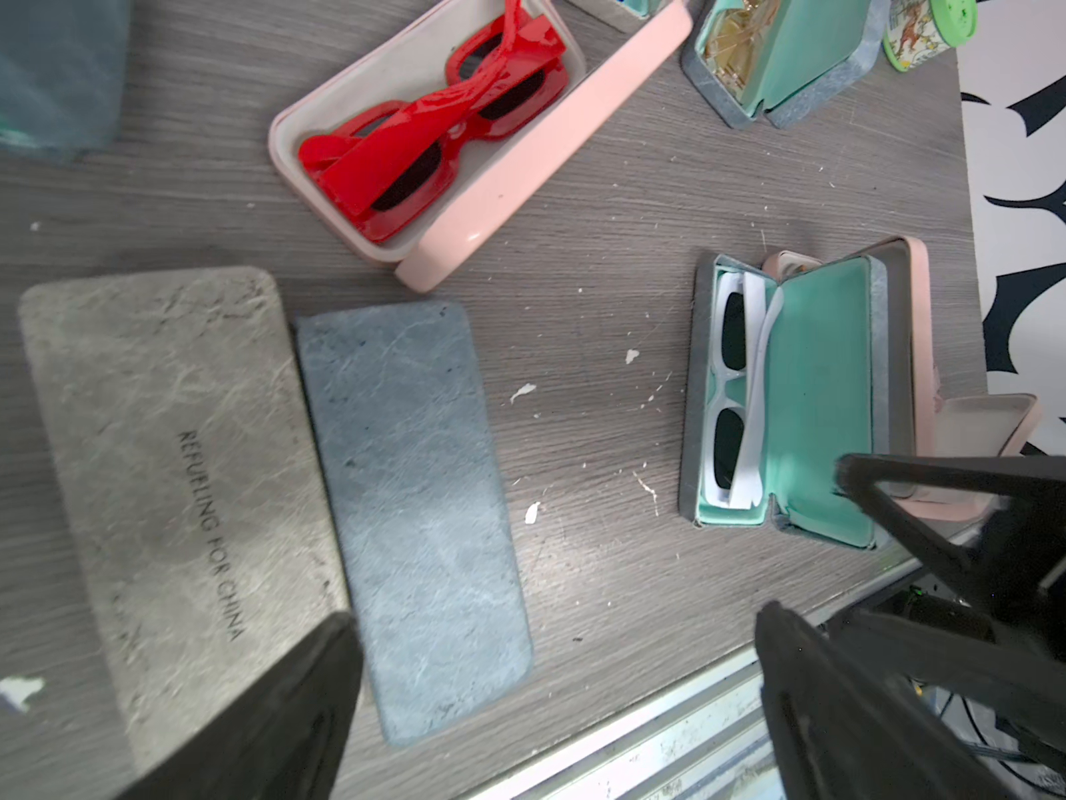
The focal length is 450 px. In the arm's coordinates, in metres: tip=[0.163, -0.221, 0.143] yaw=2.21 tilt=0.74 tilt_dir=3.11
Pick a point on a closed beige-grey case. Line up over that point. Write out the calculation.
Closed beige-grey case: pixel (178, 484)
Where the gripper would land: (434, 544)
Offset right in the picture ~ -0.081 m
Offset up in the picture ~ 0.027 m
Picture right, in the arm's axes = (cos(yaw), sin(yaw)) = (cos(2.21), sin(2.21)) = (-0.597, 0.803)
Picture up, in the arm's axes = (-sin(yaw), cos(yaw)) = (-0.803, -0.597)
Move = offset right * picture right + offset up * picture up = -0.081 * (-0.597, 0.803) + 0.027 * (-0.803, -0.597) = (0.027, -0.081) m
New position = tip + move = (0.163, -0.221) + (0.027, -0.081) = (0.190, -0.302) m
Distance to move = sqrt(0.027**2 + (-0.081)**2) = 0.085 m
Lined up already (within 0.02 m)? 0.085 >= 0.02, so no
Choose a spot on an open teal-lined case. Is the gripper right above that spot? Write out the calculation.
Open teal-lined case: pixel (787, 401)
Where the gripper would land: (434, 544)
Offset right in the picture ~ 0.234 m
Offset up in the picture ~ 0.059 m
Picture right, in the arm's axes = (cos(yaw), sin(yaw)) = (cos(2.21), sin(2.21)) = (-0.597, 0.803)
Picture up, in the arm's axes = (-sin(yaw), cos(yaw)) = (-0.803, -0.597)
Move = offset right * picture right + offset up * picture up = 0.234 * (-0.597, 0.803) + 0.059 * (-0.803, -0.597) = (-0.187, 0.153) m
New position = tip + move = (0.163, -0.221) + (-0.187, 0.153) = (-0.024, -0.068) m
Distance to move = sqrt((-0.187)**2 + 0.153**2) = 0.242 m
Lined up (within 0.02 m)? 0.242 >= 0.02, so no
